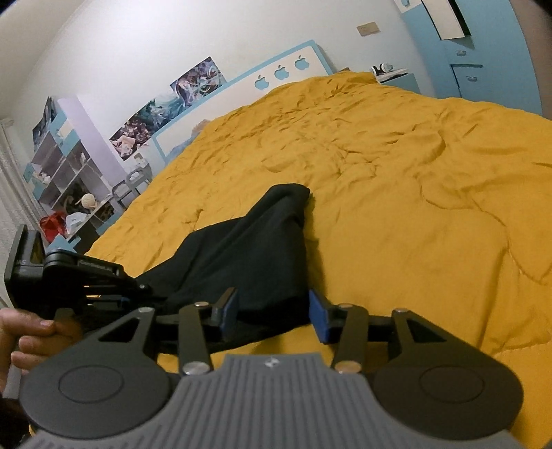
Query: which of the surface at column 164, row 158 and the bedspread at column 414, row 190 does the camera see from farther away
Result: surface at column 164, row 158
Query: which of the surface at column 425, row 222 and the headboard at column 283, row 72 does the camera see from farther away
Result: headboard at column 283, row 72
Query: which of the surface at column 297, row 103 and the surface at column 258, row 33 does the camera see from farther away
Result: surface at column 258, row 33
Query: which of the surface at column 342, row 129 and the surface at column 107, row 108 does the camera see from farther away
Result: surface at column 107, row 108
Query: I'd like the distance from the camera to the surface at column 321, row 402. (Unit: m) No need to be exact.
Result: 0.05
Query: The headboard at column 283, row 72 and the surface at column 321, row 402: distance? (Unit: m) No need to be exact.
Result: 1.96
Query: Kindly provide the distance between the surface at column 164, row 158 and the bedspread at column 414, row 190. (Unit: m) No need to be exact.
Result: 2.15
